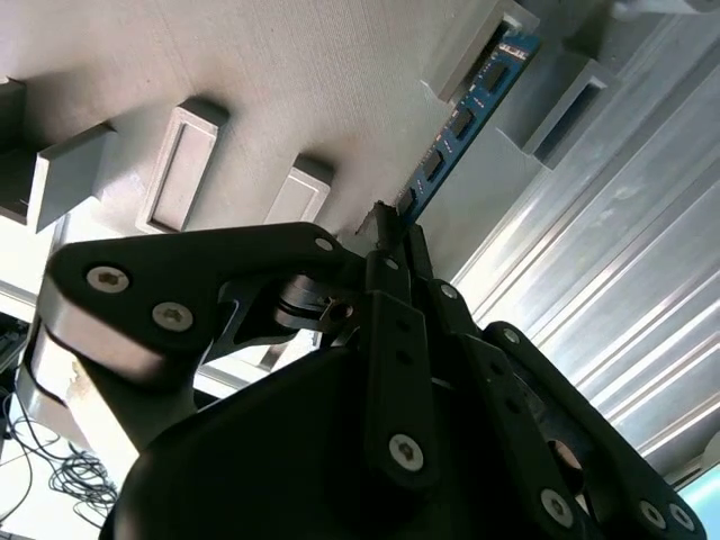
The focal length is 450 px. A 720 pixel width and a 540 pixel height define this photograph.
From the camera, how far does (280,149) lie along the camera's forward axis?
18.2 centimetres

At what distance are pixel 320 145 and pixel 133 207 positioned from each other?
3.53 inches

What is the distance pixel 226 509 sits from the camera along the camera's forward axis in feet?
0.179

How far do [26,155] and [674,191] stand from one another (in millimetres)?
276

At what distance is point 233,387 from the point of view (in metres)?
0.264

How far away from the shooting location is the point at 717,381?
251 millimetres

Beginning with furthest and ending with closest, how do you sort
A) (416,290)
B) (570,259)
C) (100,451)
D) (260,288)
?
(570,259)
(416,290)
(260,288)
(100,451)

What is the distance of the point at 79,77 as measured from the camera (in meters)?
0.169

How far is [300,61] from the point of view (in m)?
0.164

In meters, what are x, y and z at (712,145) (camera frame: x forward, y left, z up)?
(0.182, -0.147, 0.050)

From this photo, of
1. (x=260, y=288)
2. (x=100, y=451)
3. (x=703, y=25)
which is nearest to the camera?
(x=100, y=451)

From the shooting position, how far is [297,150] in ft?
0.597

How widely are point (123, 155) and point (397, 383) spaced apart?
16.4cm

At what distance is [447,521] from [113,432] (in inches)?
2.07

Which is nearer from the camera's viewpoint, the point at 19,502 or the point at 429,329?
the point at 429,329

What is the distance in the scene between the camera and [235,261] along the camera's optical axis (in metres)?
0.096

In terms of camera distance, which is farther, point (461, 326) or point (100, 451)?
point (461, 326)

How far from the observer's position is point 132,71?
167 mm

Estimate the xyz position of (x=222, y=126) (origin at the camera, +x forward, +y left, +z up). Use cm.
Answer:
(17.1, 5.2, 5.4)

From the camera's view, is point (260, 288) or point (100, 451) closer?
point (100, 451)

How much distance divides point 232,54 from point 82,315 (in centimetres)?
12.7

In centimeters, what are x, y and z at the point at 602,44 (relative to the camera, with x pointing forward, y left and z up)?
(16.1, -8.9, 8.1)

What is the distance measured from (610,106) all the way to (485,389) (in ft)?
0.473
